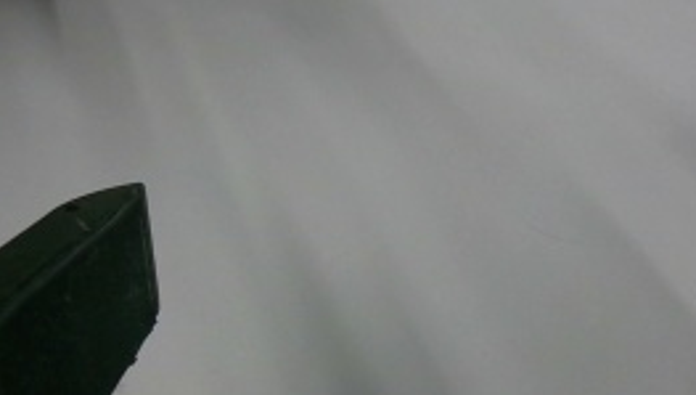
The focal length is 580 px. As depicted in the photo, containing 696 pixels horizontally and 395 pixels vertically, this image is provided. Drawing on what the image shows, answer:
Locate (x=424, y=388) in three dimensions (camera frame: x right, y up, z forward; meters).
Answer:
(0.021, -0.051, 0.157)

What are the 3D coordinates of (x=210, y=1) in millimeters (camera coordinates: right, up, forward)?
(-59, 84, 247)

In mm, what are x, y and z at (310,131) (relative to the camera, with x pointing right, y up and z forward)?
(-13, 24, 206)

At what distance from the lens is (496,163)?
0.195m

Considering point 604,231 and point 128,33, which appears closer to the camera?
point 604,231

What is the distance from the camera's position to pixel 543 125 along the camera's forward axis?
202 millimetres

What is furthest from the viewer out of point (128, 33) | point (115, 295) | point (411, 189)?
point (128, 33)

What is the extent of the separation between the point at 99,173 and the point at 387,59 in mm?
112

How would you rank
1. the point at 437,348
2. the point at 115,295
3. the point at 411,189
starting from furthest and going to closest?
1. the point at 411,189
2. the point at 437,348
3. the point at 115,295

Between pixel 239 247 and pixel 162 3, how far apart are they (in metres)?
0.125

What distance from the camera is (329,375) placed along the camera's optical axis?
6.33 inches

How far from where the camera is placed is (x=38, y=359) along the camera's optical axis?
64mm

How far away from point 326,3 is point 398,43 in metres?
0.039

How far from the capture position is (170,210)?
19.1 cm

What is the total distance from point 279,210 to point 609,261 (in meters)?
0.105

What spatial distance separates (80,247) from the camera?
7.1 cm

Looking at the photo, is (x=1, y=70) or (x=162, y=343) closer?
(x=162, y=343)

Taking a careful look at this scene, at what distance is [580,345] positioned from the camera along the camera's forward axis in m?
0.160

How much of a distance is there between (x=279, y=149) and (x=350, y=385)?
0.084 metres

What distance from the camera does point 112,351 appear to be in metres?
0.078

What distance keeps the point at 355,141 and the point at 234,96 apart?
2.00 inches

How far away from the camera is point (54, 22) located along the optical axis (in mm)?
242
